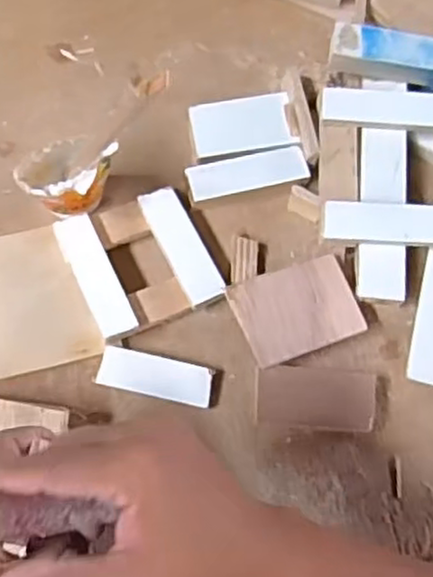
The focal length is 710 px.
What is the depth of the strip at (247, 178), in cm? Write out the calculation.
Opposite edges: (188, 186), (305, 160)
Actual span: about 8.8 cm
Span in pixels = sqrt((305 - 188)^2 + (186 - 160)^2) = 120 px
Distance = focal length * actual span / span in pixels = 710 * 8.8 / 120 = 52.1 cm
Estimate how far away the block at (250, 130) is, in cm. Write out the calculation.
Opposite edges: (191, 135), (288, 118)
Actual span: about 7.4 cm
Span in pixels = sqrt((288 - 191)^2 + (135 - 118)^2) = 98 px
Distance = focal length * actual span / span in pixels = 710 * 7.4 / 98 = 53.6 cm
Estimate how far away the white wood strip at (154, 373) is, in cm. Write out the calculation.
Opposite edges: (99, 364), (212, 390)
Actual span: about 7.8 cm
Span in pixels = sqrt((212 - 99)^2 + (390 - 364)^2) = 116 px
Distance = focal length * actual span / span in pixels = 710 * 7.8 / 116 = 47.7 cm
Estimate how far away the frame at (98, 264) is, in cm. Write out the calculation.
Opposite edges: (78, 287), (201, 239)
Actual span: about 9.2 cm
Span in pixels = sqrt((201 - 78)^2 + (287 - 239)^2) = 132 px
Distance = focal length * actual span / span in pixels = 710 * 9.2 / 132 = 49.5 cm
